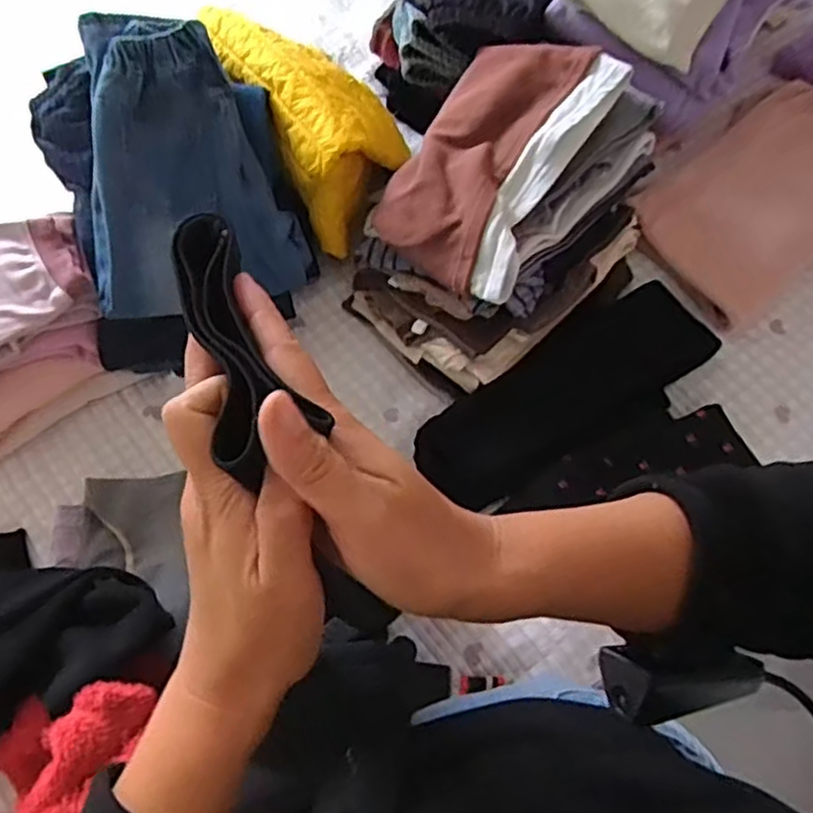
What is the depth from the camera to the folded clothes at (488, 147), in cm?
90.9
